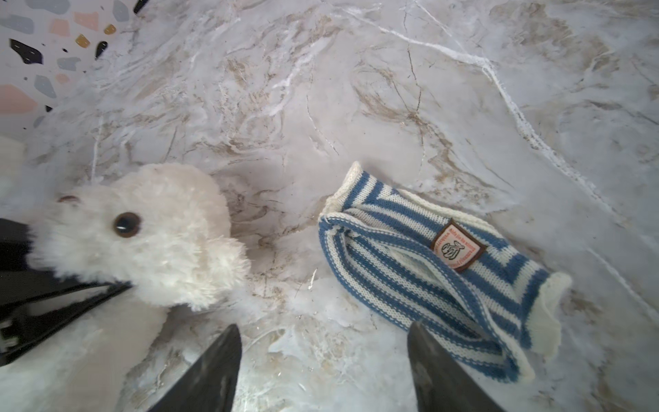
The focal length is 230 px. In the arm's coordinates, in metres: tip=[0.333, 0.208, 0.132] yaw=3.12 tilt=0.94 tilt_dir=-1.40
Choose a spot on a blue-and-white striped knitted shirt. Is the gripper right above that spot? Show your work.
Blue-and-white striped knitted shirt: pixel (486, 308)
Where the gripper would land: (355, 328)
Gap right in the picture ≈ 0.095 m
Gap up in the picture ≈ 0.012 m
Picture right, in the arm's axes = (cos(yaw), sin(yaw)) = (cos(3.12), sin(3.12)) = (-1.000, 0.022)
Picture up, in the arm's axes = (-sin(yaw), cos(yaw)) = (-0.022, -1.000)
Move = gap right · picture right + gap up · picture up = 0.095 · (-1.000, 0.022) + 0.012 · (-0.022, -1.000) = (-0.095, -0.010) m
Goal = tip + move = (0.333, 0.208) + (-0.095, -0.010) = (0.238, 0.198) m
Length of the move = √((-0.095)² + (-0.010)²) = 0.096 m
Lined up (within 0.02 m)? 0.096 ≥ 0.02, so no
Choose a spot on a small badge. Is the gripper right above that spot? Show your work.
Small badge: pixel (458, 249)
Where the gripper would land: (355, 328)
Gap right in the picture ≈ 0.091 m
Gap up in the picture ≈ 0.055 m
Picture right, in the arm's axes = (cos(yaw), sin(yaw)) = (cos(3.12), sin(3.12)) = (-1.000, 0.022)
Picture up, in the arm's axes = (-sin(yaw), cos(yaw)) = (-0.022, -1.000)
Move = gap right · picture right + gap up · picture up = 0.091 · (-1.000, 0.022) + 0.055 · (-0.022, -1.000) = (-0.092, -0.053) m
Goal = tip + move = (0.333, 0.208) + (-0.092, -0.053) = (0.241, 0.155) m
Length of the move = √((-0.092)² + (-0.053)²) = 0.106 m
Lined up (within 0.02 m)? 0.106 ≥ 0.02, so no
